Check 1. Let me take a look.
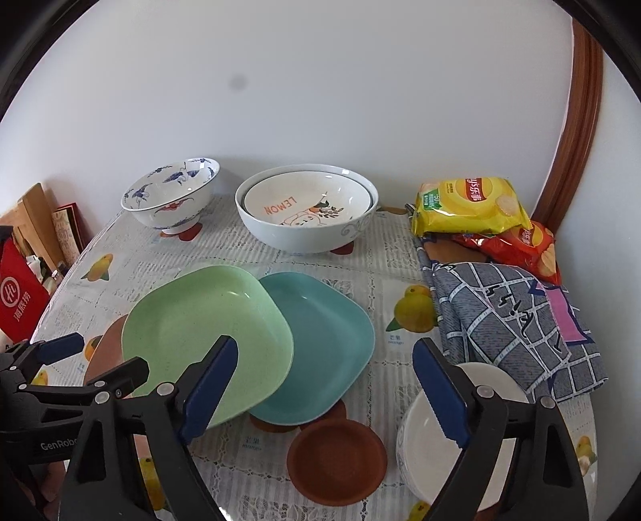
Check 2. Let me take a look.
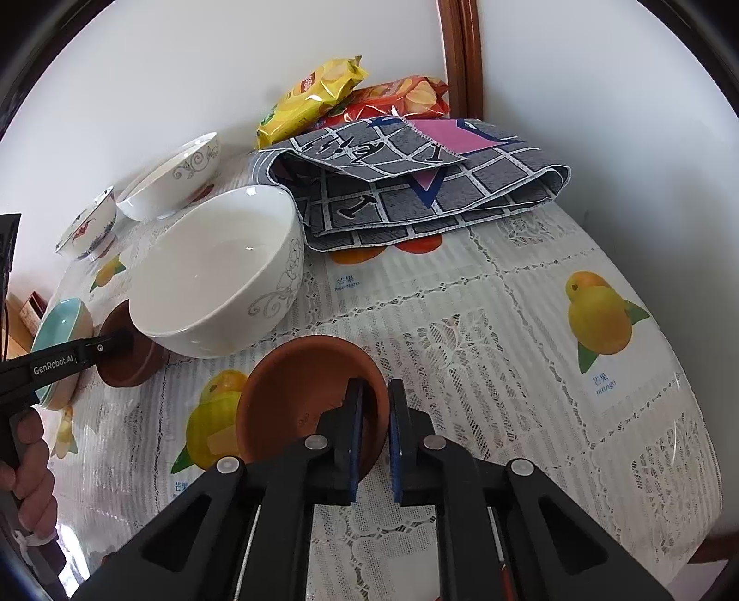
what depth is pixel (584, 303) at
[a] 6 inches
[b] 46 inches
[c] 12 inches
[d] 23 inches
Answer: a
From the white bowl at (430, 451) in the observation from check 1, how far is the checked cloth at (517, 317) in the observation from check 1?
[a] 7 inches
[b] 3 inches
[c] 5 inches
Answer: a
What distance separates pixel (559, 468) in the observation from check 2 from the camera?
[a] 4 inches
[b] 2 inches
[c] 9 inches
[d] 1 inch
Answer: a
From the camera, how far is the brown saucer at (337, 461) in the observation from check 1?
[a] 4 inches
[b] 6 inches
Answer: b
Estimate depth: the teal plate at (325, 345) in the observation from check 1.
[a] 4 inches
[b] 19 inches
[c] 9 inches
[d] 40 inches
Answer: c
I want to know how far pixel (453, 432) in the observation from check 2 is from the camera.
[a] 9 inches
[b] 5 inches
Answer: b
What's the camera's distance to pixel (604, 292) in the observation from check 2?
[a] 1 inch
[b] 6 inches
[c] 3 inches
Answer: b
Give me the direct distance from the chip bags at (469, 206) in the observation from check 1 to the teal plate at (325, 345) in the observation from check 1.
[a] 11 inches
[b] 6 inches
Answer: a
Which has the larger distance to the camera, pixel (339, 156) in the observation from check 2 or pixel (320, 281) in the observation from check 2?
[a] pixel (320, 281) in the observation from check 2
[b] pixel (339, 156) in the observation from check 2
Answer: b
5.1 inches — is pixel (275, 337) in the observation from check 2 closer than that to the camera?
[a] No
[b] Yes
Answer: a
